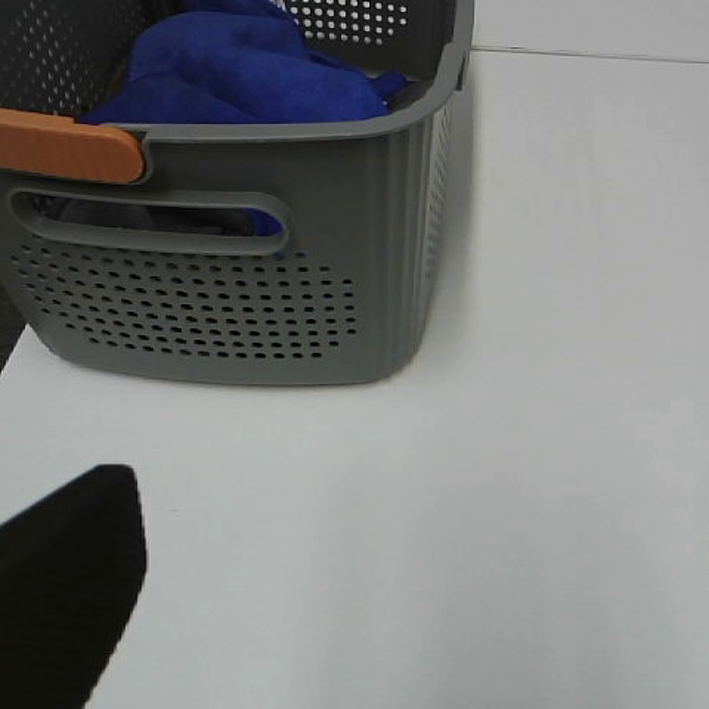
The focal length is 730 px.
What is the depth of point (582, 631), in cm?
34.8
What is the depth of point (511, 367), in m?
0.448
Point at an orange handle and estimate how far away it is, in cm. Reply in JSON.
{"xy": [50, 145], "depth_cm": 28.1}
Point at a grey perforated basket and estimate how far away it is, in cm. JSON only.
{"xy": [244, 296], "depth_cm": 36.3}
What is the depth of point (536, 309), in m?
0.478
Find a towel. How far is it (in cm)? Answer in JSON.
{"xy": [235, 71], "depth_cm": 47.1}
